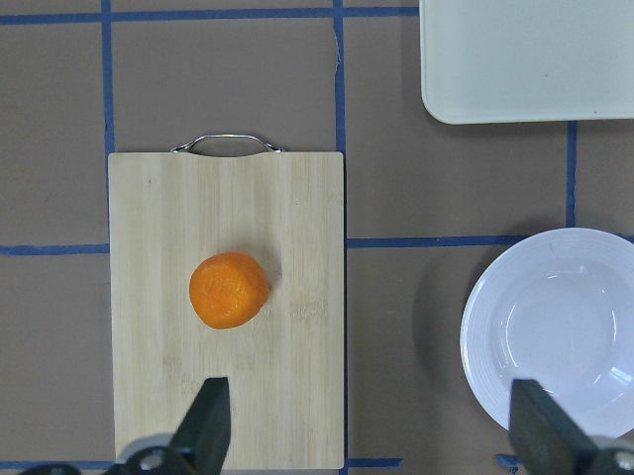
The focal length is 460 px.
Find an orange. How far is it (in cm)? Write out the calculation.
Position in the image: (229, 289)
Opposite edges: (197, 314), (259, 264)
Size in pixels = sqrt((259 - 197)^2 + (314 - 264)^2) = 80 px
Real size: about 7.4 cm
Distance = focal length * real size / size in pixels = 460 * 7.4 / 80 = 42.5 cm
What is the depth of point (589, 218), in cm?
48.3
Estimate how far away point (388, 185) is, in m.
0.483
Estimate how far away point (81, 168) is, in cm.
48.4
